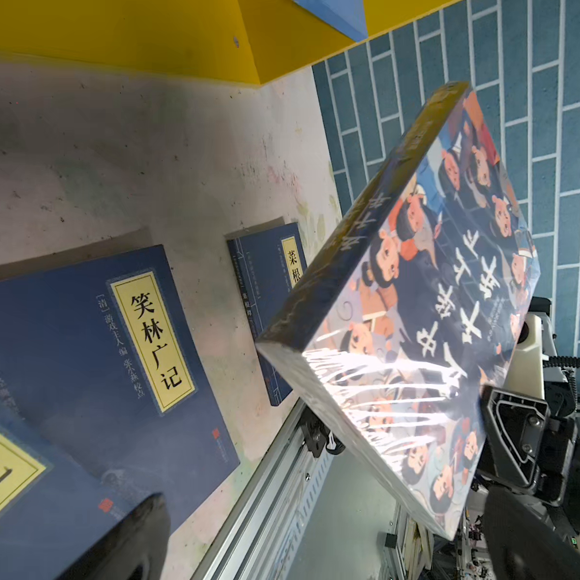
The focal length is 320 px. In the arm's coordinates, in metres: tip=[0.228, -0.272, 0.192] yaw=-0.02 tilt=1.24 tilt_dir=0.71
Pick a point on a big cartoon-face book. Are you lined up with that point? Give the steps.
Big cartoon-face book: at (425, 300)
Spot straight below the gripper: (25, 464)
Gap right in the picture ~ 0.095 m
Gap up in the picture ~ 0.078 m
Picture right, in the arm's axes = (cos(yaw), sin(yaw)) = (cos(-0.02), sin(-0.02)) = (1.000, -0.020)
Picture up, in the arm's axes = (-sin(yaw), cos(yaw)) = (0.020, 1.000)
Move = gap right * picture right + gap up * picture up = 0.095 * (1.000, -0.020) + 0.078 * (0.020, 1.000) = (0.097, 0.076) m
Target = tip + move = (0.228, -0.272) + (0.097, 0.076) = (0.325, -0.196) m
Length of the move = sqrt(0.097**2 + 0.076**2) = 0.123 m
Lined up (within 0.02 m)? 0.123 >= 0.02, so no
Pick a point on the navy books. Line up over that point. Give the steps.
Navy books: at (75, 361)
Spot straight below the gripper: (25, 464)
Gap right in the picture ~ 0.021 m
Gap up in the picture ~ 0.048 m
Picture right, in the arm's axes = (cos(yaw), sin(yaw)) = (cos(-0.02), sin(-0.02)) = (1.000, -0.020)
Picture up, in the arm's axes = (-sin(yaw), cos(yaw)) = (0.020, 1.000)
Move = gap right * picture right + gap up * picture up = 0.021 * (1.000, -0.020) + 0.048 * (0.020, 1.000) = (0.022, 0.048) m
Target = tip + move = (0.228, -0.272) + (0.022, 0.048) = (0.250, -0.224) m
Length of the move = sqrt(0.022**2 + 0.048**2) = 0.053 m
Lined up to begin with (within 0.02 m)? 0.053 >= 0.02, so no
